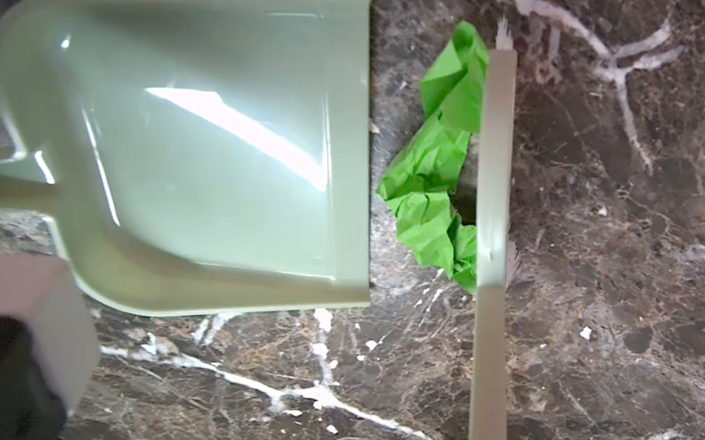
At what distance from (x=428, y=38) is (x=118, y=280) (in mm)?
164

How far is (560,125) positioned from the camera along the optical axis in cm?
19.1

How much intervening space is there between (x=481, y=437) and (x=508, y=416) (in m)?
0.205

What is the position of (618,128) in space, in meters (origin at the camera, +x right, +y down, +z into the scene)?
(0.112, -0.037, 0.186)

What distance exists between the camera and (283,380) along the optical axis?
28.2cm

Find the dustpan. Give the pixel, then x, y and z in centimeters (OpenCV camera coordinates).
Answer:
[201, 143], at (-5.8, -2.9, 22.4)

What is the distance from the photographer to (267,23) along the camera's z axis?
0.199 metres

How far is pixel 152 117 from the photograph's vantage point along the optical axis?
0.221m

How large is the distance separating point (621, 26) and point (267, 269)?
0.187 m

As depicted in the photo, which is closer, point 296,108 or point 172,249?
point 296,108

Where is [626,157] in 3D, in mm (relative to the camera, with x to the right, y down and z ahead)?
(120, -26, 190)

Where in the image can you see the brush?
[493,167]

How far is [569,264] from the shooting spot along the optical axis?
21.8 centimetres

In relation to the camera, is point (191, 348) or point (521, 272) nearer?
point (521, 272)

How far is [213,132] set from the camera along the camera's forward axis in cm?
22.2

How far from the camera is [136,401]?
0.307 metres

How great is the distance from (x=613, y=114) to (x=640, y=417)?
0.579 feet

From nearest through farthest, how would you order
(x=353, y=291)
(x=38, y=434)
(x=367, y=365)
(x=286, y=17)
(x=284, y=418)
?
(x=38, y=434)
(x=286, y=17)
(x=353, y=291)
(x=367, y=365)
(x=284, y=418)

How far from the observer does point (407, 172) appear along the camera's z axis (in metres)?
0.206
